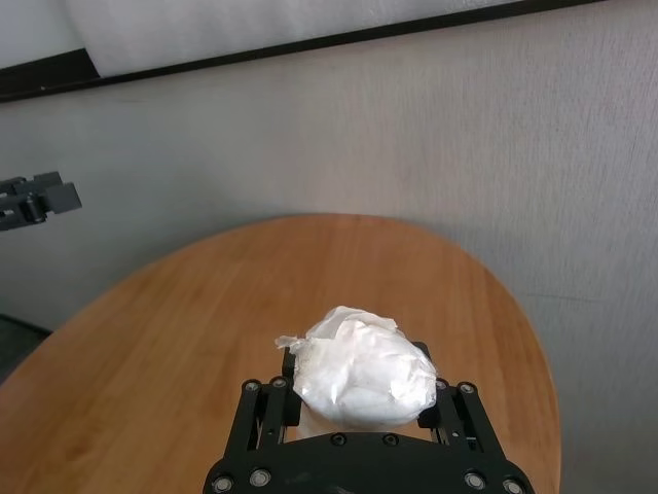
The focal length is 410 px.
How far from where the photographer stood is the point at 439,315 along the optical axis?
412mm

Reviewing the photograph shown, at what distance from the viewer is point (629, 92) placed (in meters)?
0.38

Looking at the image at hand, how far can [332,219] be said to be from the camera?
614 millimetres

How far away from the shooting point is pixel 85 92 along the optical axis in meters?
0.71

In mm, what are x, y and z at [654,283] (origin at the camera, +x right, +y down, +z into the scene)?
(386, 40, 476)

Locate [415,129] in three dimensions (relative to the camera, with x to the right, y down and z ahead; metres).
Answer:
(0.105, -0.145, 0.490)

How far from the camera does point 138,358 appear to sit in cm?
46.4

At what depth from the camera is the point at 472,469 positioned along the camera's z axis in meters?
0.10

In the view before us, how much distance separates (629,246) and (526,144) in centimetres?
17.1

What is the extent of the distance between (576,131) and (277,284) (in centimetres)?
37.6

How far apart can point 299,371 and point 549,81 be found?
40.2 centimetres

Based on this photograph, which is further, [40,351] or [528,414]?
[40,351]

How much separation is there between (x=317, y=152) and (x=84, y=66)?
1.395 feet

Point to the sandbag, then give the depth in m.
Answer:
(359,380), 0.131 m

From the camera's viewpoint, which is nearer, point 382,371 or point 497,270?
point 382,371

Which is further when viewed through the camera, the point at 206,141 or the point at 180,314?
the point at 206,141

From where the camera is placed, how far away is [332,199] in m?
0.61

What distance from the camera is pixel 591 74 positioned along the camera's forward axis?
380mm
